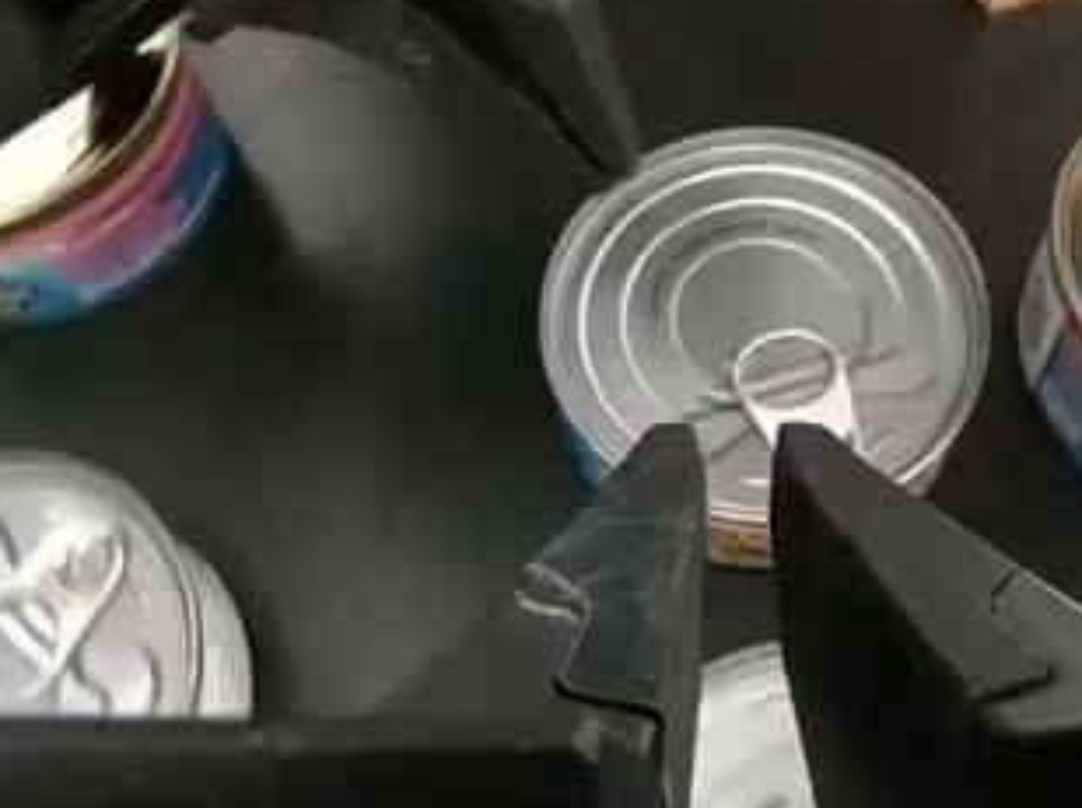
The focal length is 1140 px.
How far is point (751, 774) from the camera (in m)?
0.180
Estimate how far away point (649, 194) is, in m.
0.233
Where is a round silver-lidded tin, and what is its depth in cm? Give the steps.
Position in the image: (768, 232)
Opposite edges: (568, 423), (965, 238)
Span in the image = √((965 − 568)² + (423 − 238)²) = 438 px
Actual span ≈ 8.7 cm
Depth = focal length × actual span ÷ span in the image = 1140 × 8.7 ÷ 438 = 22.6 cm
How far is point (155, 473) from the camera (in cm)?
24.4
